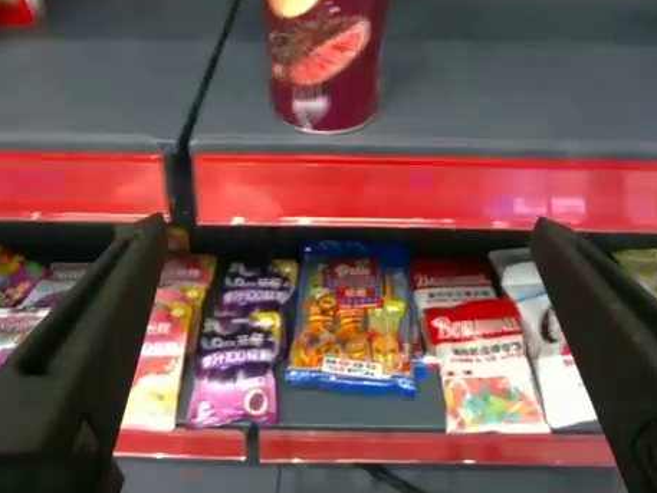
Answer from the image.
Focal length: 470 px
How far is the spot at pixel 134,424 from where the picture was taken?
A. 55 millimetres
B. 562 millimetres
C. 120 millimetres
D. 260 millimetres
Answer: B.
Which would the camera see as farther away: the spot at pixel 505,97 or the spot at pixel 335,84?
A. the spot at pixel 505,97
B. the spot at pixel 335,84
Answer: A.
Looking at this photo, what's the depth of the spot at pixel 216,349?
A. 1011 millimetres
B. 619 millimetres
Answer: B.
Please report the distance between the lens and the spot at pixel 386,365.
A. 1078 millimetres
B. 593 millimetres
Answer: B.
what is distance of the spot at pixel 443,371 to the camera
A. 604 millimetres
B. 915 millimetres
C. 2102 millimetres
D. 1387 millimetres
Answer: A.
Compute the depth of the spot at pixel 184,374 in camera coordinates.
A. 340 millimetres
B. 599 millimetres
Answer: B.
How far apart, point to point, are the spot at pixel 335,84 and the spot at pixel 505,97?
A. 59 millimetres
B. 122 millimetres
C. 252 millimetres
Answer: B.
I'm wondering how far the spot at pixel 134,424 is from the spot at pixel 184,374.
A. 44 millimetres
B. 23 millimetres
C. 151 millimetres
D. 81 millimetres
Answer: D.
